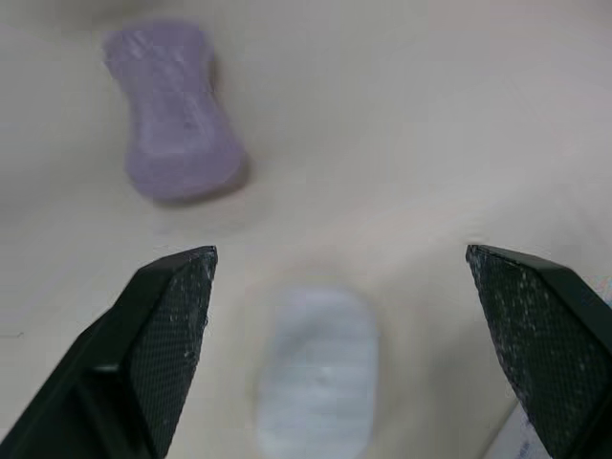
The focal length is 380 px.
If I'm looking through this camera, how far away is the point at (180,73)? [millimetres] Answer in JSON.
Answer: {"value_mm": 158}
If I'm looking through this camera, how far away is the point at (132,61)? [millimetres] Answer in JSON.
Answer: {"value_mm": 158}
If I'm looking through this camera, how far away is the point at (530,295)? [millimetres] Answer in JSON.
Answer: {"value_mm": 74}
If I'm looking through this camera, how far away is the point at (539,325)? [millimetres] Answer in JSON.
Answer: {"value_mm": 72}
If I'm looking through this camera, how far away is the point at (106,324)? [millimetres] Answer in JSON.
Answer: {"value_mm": 61}
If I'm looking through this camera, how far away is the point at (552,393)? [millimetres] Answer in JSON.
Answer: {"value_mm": 68}
